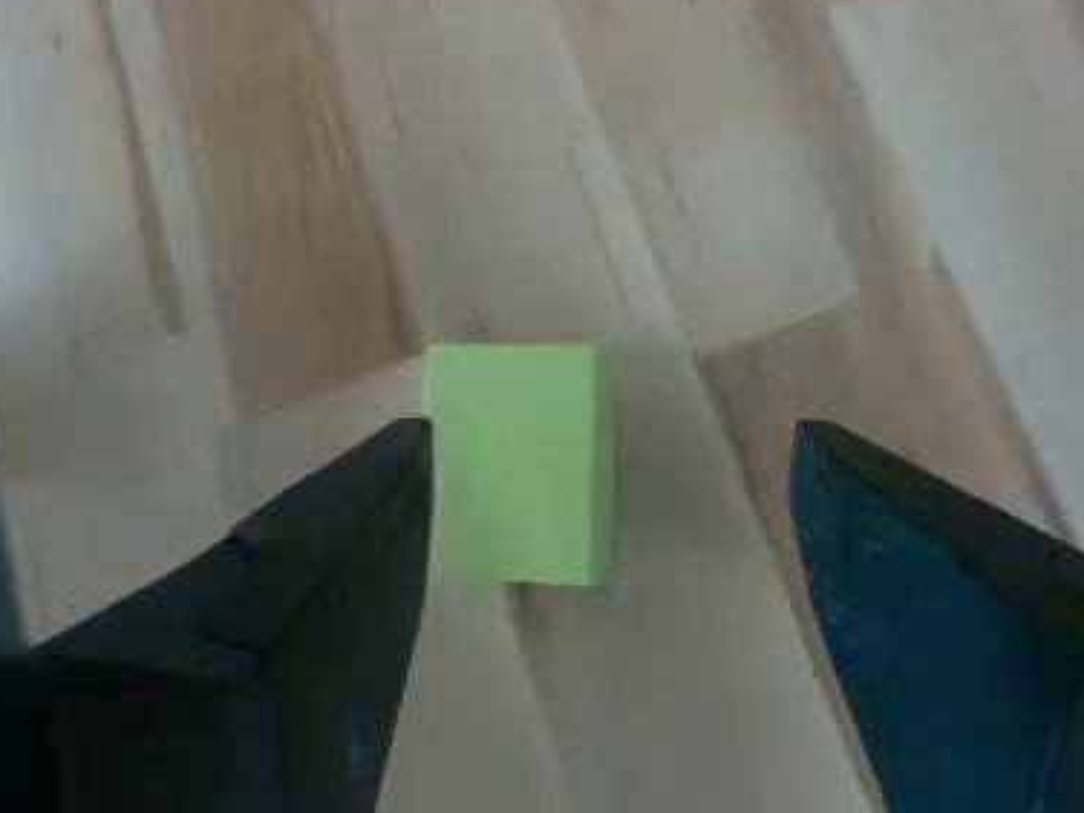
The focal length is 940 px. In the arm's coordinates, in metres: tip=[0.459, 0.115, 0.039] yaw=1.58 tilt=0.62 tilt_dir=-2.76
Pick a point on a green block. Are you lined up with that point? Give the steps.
Green block: at (520, 399)
Going straight down, the gripper lands at: (680, 484)
Error right in the image: about -0.022 m
Error up in the image: about 0.013 m
Image right, in the arm's axes = (cos(yaw), sin(yaw)) = (cos(1.58), sin(1.58)) = (-0.009, 1.000)
Image up, in the arm's axes = (-sin(yaw), cos(yaw)) = (-1.000, -0.009)
Move = error right * image right + error up * image up = -0.022 * (-0.009, 1.000) + 0.013 * (-1.000, -0.009) = (-0.013, -0.022) m
Goal = tip + move = (0.459, 0.115) + (-0.013, -0.022) = (0.446, 0.093) m
Length of the move = sqrt((-0.013)^2 + (-0.022)^2) = 0.026 m
Lined up (within 0.02 m)? 0.026 >= 0.02, so no
